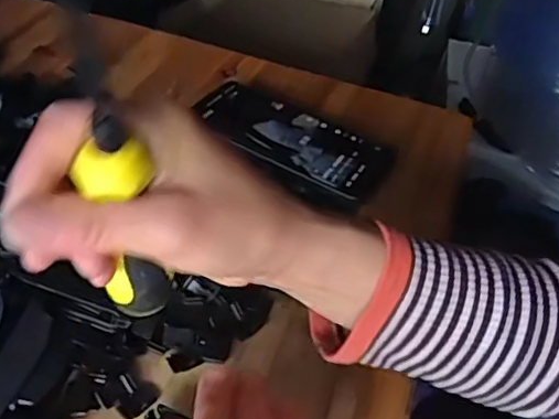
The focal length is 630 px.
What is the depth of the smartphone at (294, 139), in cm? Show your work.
Edge pixels: (194, 104), (379, 187)
True size parallel to the image plane: about 16.4 cm
Size in the image = sqrt((379 - 194)^2 + (187 - 104)^2) = 203 px
Depth = focal length * true size / size in the image = 630 * 16.4 / 203 = 50.9 cm
